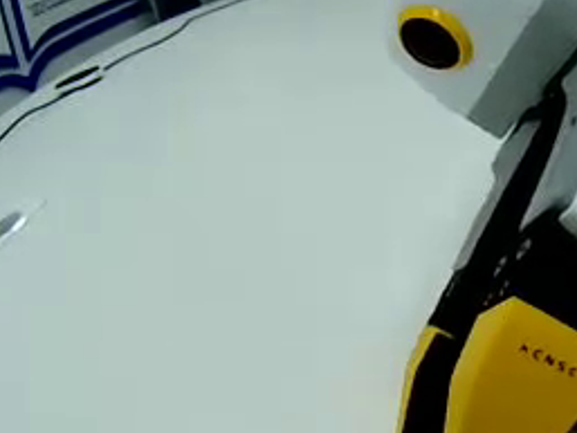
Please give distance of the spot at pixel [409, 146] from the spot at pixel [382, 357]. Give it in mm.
171 mm.
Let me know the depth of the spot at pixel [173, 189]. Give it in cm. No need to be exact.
34 cm.
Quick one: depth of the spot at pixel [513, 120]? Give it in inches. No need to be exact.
6 in.
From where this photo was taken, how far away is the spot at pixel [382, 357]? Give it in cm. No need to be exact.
18 cm.
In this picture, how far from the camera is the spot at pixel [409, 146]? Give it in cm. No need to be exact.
31 cm.
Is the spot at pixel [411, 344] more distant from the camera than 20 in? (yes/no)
No.
